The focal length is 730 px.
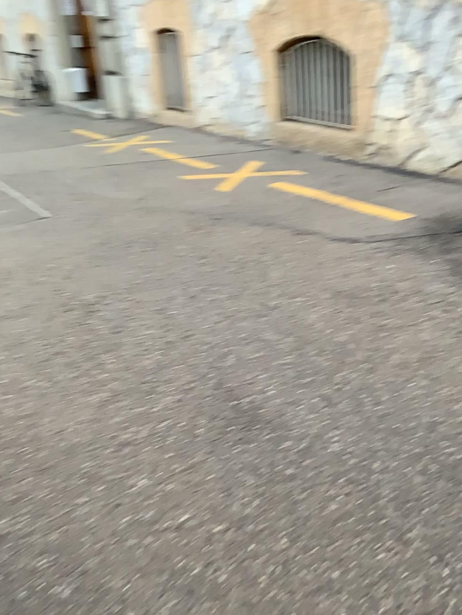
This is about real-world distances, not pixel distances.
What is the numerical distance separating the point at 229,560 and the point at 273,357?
1242mm

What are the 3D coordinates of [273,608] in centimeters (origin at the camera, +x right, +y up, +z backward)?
(10, -74, -174)

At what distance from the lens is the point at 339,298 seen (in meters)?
3.57

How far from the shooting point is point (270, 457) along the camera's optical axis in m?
2.36

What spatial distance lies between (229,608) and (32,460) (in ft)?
3.47

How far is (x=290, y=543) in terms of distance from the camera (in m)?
1.95

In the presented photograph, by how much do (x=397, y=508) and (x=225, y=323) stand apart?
5.28ft

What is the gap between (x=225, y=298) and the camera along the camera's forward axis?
3777 mm

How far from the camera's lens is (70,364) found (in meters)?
3.26

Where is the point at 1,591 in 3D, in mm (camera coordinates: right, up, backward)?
(-615, -762, -1930)

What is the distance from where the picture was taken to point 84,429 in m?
2.70

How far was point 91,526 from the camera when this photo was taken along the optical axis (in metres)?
2.14

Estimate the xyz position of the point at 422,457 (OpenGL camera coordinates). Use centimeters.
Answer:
(60, -47, -225)

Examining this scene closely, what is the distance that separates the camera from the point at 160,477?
233cm

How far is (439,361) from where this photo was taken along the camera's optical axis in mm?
2822
